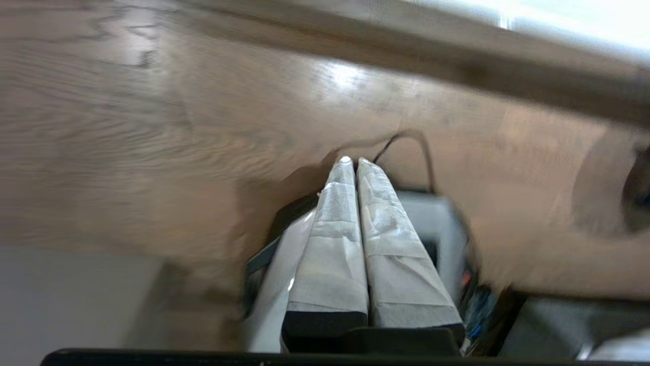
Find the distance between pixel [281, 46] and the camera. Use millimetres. around 777 mm
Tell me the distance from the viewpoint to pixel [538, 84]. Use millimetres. around 924 mm
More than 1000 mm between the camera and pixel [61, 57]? no
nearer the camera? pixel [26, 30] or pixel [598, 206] pixel [26, 30]
